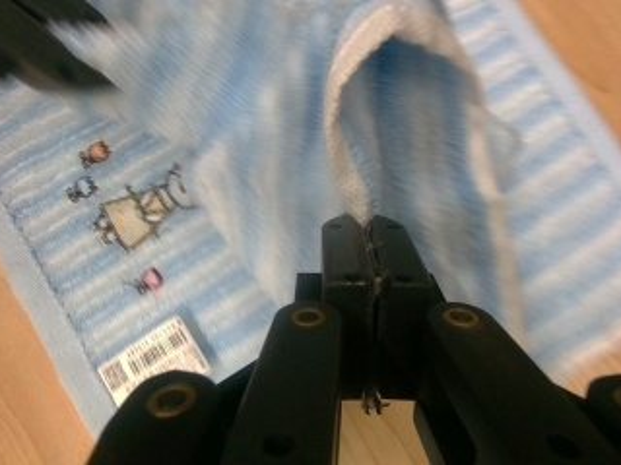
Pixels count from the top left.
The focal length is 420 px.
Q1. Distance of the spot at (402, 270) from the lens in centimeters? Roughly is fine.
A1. 8 centimeters

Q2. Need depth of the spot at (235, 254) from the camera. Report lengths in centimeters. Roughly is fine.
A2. 18 centimeters

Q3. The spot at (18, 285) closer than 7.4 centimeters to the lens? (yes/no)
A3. no

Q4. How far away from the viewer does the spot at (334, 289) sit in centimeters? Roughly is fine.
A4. 8 centimeters

